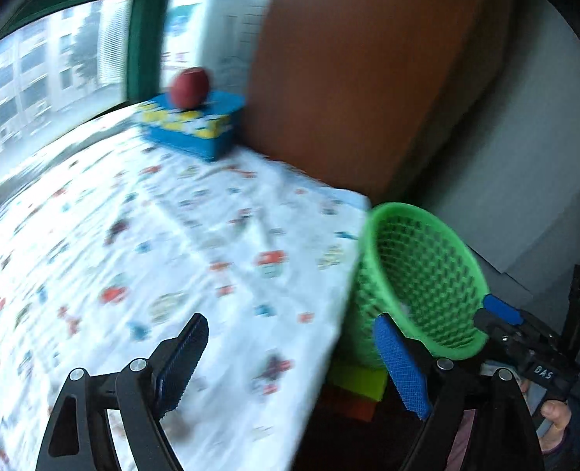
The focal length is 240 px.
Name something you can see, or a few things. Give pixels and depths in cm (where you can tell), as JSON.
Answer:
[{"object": "window", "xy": [56, 65]}, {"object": "blue box", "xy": [196, 123], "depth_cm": 36.1}, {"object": "red apple", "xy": [189, 86], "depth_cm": 34.0}]

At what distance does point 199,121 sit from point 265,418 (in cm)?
43.1

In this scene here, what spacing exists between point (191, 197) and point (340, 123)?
0.266 m

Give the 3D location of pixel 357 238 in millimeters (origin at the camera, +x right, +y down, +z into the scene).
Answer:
(102, 3, 353)

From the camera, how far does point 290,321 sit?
252 mm

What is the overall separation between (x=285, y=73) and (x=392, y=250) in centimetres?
38.0

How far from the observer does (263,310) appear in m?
0.256

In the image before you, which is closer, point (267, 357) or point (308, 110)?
point (267, 357)

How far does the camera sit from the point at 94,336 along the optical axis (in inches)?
7.31

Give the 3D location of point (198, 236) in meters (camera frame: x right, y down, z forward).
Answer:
(-0.123, 0.001, 0.306)

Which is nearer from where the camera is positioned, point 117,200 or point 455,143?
point 117,200

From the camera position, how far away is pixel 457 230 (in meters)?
0.589

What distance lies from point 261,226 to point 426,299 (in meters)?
0.377

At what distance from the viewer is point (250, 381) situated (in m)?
0.203

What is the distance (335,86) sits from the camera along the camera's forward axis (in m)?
0.316

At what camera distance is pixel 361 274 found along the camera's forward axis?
1.051 feet

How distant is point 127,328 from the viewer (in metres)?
0.206

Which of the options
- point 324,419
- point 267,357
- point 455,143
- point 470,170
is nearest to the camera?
point 267,357
